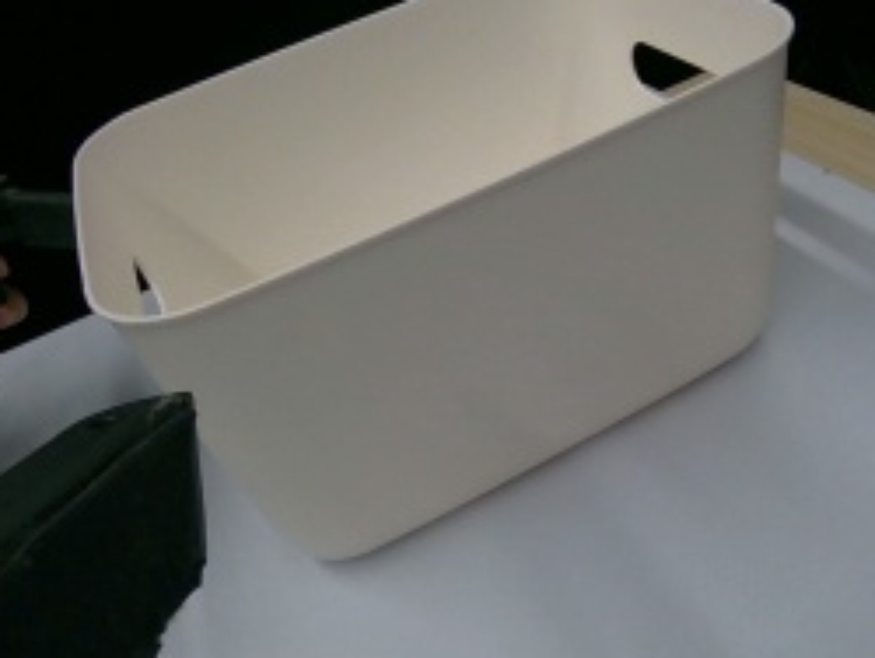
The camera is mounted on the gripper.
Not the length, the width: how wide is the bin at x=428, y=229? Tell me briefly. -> Roughly 22.9 centimetres.
